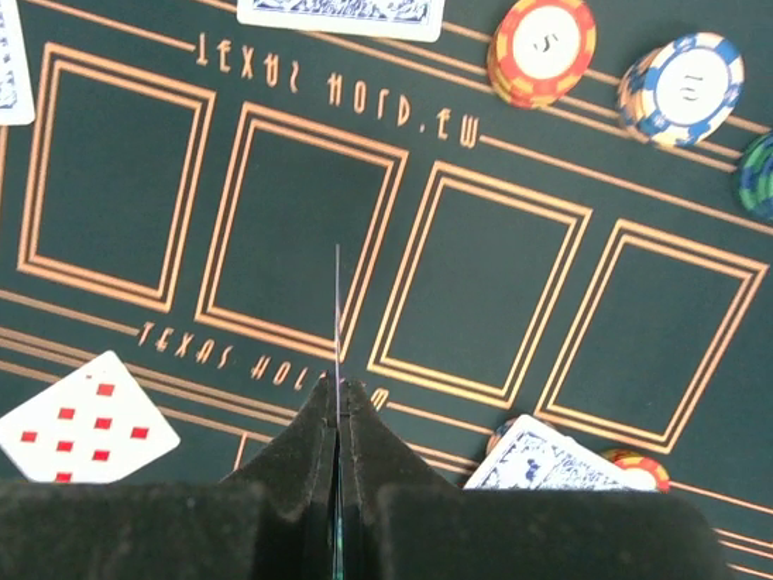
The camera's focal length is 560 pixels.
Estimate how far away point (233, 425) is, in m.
0.299
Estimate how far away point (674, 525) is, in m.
0.033
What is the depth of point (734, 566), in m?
0.316
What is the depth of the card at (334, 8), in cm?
24.0
